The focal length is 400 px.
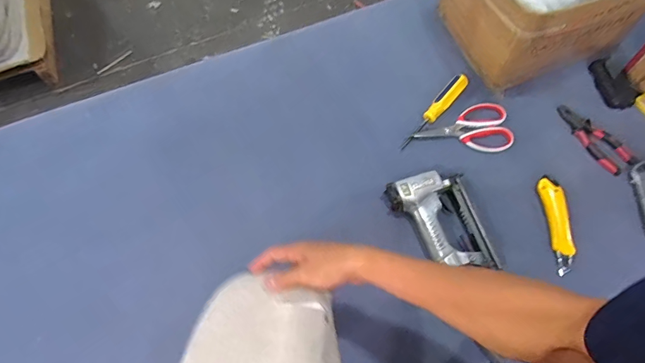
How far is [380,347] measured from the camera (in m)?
0.621

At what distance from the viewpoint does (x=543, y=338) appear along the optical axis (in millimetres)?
372

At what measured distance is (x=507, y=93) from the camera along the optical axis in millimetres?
758

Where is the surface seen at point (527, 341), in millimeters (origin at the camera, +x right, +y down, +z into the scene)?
(198, 154, 381)

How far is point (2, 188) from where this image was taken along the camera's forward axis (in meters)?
0.785

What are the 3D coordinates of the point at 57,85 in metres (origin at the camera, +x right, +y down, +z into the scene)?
(-1.164, -0.420, 1.785)

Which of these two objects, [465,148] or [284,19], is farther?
[284,19]

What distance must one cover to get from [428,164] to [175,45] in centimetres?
158.8

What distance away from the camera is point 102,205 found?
85.8 cm

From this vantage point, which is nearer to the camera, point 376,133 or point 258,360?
point 258,360

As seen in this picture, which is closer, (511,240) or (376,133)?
(511,240)

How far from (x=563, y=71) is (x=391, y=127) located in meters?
0.347

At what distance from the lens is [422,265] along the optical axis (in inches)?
17.40

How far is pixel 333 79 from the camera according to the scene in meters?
0.841

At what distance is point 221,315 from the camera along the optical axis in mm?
537

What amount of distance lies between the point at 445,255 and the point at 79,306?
69.7 centimetres

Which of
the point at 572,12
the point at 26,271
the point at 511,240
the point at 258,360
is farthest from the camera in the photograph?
the point at 26,271

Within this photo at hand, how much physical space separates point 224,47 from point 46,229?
129.3 centimetres

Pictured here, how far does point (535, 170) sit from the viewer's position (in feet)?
2.343

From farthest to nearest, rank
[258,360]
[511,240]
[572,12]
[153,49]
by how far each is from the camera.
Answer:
[153,49], [511,240], [572,12], [258,360]

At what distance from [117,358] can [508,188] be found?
781 millimetres

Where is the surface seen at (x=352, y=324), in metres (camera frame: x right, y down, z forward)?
(0.048, 0.227, 0.633)

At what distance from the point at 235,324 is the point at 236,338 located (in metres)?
0.017
